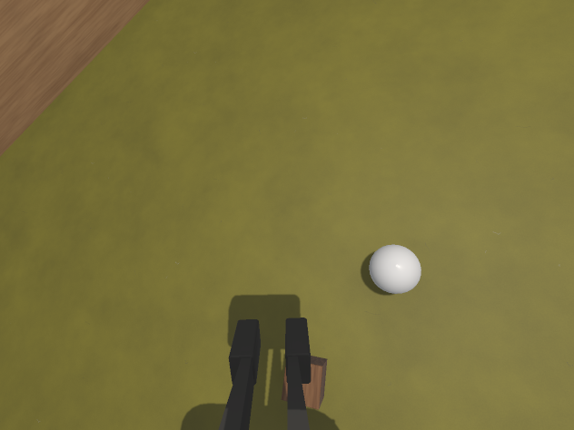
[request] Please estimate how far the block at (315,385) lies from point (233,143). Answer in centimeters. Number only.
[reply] 26.5
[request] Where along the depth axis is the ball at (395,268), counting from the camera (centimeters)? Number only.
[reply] 20.3
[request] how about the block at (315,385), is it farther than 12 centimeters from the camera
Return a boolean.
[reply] True
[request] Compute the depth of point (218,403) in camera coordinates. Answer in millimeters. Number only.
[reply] 245
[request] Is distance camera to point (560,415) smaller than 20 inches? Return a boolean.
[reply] True
